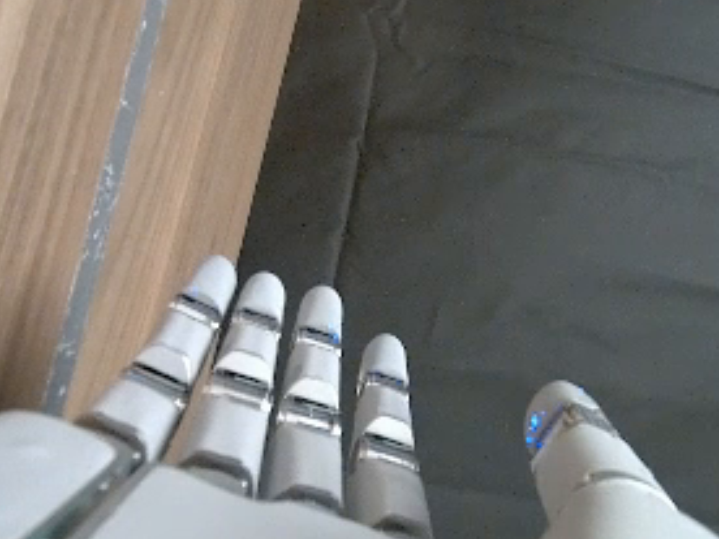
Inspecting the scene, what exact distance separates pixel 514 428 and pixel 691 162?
0.284 meters

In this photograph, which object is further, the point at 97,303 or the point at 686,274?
the point at 686,274

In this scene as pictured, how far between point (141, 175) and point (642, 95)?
1.566ft

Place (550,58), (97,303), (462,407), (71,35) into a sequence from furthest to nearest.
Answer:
(550,58) → (462,407) → (97,303) → (71,35)

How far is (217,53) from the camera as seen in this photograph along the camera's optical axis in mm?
353

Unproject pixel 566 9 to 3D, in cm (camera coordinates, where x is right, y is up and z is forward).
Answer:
(19.5, 21.9, 58.1)

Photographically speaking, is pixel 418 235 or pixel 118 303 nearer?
pixel 118 303

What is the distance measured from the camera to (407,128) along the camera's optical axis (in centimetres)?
55.8

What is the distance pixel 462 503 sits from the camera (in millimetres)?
492

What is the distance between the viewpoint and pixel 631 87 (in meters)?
0.567

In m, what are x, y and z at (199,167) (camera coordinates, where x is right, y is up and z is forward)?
(-0.094, 0.053, 0.356)

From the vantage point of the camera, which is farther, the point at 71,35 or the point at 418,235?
the point at 418,235

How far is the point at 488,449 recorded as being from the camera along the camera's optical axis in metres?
0.501

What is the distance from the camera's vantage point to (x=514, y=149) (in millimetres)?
553

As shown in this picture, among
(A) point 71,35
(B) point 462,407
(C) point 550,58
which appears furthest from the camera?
(C) point 550,58

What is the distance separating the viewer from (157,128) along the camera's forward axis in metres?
0.283

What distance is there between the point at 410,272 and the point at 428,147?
0.109 metres

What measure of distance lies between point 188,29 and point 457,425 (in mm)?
353

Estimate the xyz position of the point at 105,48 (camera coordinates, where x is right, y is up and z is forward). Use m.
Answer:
(-0.091, 0.071, 0.224)

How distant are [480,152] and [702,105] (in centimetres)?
21.4

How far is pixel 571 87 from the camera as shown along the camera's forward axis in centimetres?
56.6

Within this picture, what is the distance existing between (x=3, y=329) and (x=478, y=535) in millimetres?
424

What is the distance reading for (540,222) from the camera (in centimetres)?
53.9
